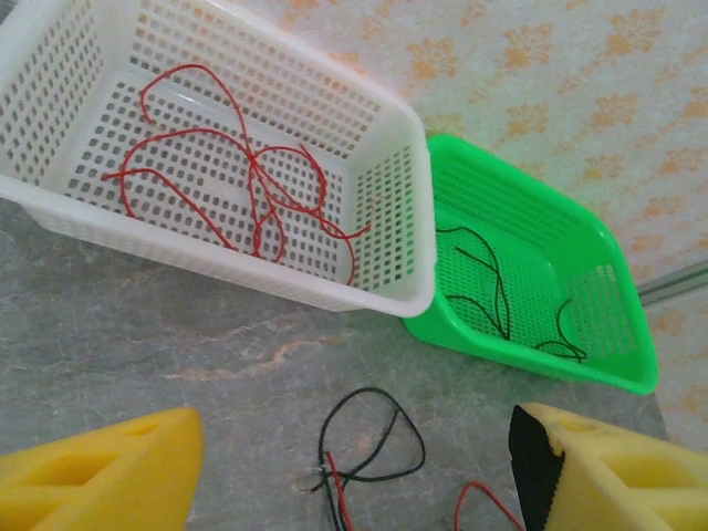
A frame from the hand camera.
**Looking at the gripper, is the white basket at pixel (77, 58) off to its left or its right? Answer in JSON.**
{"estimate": "left"}

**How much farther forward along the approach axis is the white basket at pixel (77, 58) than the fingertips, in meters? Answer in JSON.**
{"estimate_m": 0.31}

